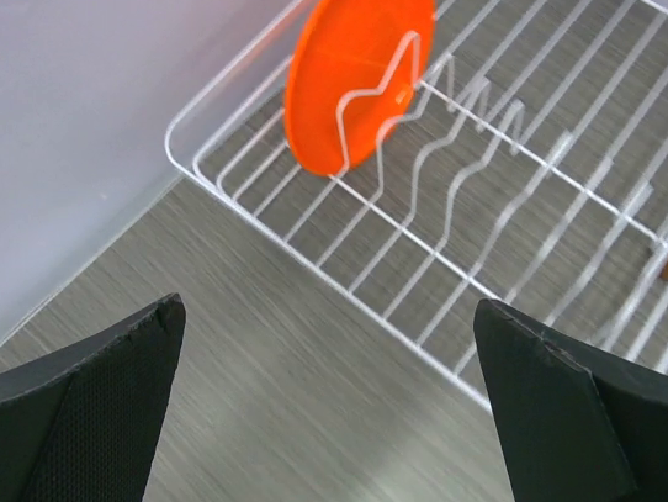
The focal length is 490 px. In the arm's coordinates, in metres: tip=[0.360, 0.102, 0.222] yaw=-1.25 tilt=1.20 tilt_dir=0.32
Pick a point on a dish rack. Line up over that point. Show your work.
Dish rack: pixel (556, 154)
Spot straight below the gripper: (333, 367)
Offset right in the image ≈ 0.177 m
Offset up in the image ≈ 0.162 m
Image right, in the arm's axes = (cos(yaw), sin(yaw)) = (cos(-1.25), sin(-1.25)) = (0.315, -0.949)
Image up, in the arm's axes = (-sin(yaw), cos(yaw)) = (0.949, 0.315)
Move = offset right · image right + offset up · image up = 0.177 · (0.315, -0.949) + 0.162 · (0.949, 0.315) = (0.209, -0.117) m
Goal = tip + move = (0.360, 0.102) + (0.209, -0.117) = (0.569, -0.015) m
Length of the move = √(0.209² + (-0.117)²) = 0.240 m
Lined up before the move (within 0.02 m)? 0.240 ≥ 0.02, so no
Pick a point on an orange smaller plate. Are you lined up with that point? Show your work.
Orange smaller plate: pixel (381, 0)
Spot straight below the gripper: (333, 367)
Offset right in the image ≈ 0.029 m
Offset up in the image ≈ 0.212 m
Image right, in the arm's axes = (cos(yaw), sin(yaw)) = (cos(-1.25), sin(-1.25)) = (0.315, -0.949)
Image up, in the arm's axes = (-sin(yaw), cos(yaw)) = (0.949, 0.315)
Move = offset right · image right + offset up · image up = 0.029 · (0.315, -0.949) + 0.212 · (0.949, 0.315) = (0.210, 0.039) m
Goal = tip + move = (0.360, 0.102) + (0.210, 0.039) = (0.570, 0.141) m
Length of the move = √(0.210² + 0.039²) = 0.214 m
Lined up (within 0.02 m)? 0.214 ≥ 0.02, so no
